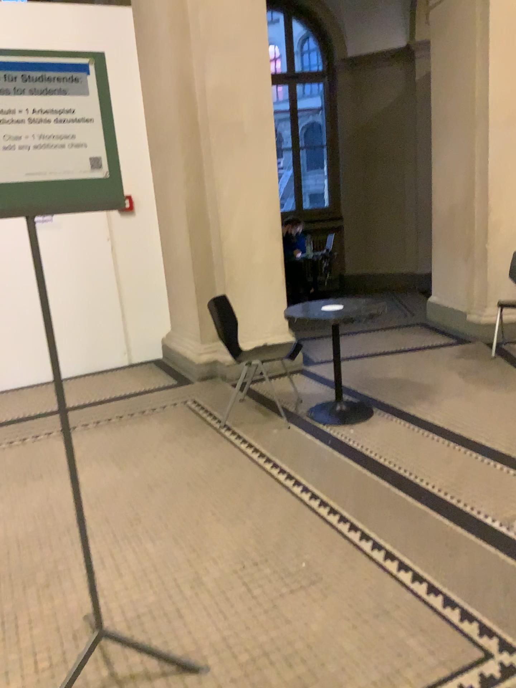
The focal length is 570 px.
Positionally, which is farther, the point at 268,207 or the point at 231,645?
the point at 268,207

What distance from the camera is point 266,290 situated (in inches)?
187

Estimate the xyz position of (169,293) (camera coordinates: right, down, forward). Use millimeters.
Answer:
(-762, -379, 4973)

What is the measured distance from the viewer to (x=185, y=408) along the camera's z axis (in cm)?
404

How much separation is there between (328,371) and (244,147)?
187cm

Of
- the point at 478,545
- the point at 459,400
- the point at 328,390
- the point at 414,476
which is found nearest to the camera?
the point at 478,545

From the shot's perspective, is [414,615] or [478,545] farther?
[478,545]

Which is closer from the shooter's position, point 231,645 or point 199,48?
point 231,645

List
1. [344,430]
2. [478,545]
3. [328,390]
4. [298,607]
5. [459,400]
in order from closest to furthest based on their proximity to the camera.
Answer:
1. [298,607]
2. [478,545]
3. [344,430]
4. [459,400]
5. [328,390]

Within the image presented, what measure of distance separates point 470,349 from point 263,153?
2.36 metres

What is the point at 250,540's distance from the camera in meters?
2.42

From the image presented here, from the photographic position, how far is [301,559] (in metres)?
2.26

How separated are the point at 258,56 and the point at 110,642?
4013 millimetres

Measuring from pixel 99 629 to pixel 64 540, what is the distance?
28.7 inches

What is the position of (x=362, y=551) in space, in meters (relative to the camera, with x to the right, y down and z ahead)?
(0.42, 0.85, 2.28)

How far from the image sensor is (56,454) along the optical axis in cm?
344

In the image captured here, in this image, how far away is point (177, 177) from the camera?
4.53m

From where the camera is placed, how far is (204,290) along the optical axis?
4.78m

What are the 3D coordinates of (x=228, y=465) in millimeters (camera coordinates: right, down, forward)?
(-155, 703, 3123)

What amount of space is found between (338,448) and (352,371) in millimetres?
1411

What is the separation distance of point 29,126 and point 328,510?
1.97 m

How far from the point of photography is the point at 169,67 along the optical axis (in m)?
4.25

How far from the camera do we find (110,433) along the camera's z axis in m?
3.70
